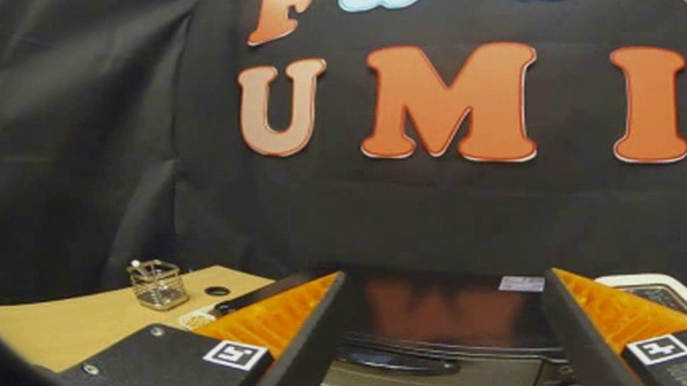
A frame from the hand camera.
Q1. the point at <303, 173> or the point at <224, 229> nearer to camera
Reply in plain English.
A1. Between the point at <303, 173> and the point at <224, 229>, the lens is nearest to the point at <303, 173>.

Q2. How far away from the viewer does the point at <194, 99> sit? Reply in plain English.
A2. The point at <194, 99> has a depth from the camera of 1.108 metres.

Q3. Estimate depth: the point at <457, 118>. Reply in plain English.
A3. Along the camera's viewing axis, the point at <457, 118> is 0.758 metres out.

